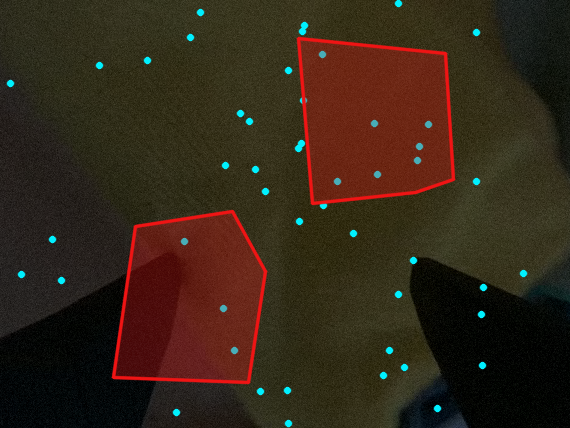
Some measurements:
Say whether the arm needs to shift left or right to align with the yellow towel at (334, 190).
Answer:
Right
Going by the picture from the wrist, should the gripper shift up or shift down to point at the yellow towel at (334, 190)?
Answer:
Up
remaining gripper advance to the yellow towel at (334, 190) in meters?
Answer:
0.040 m
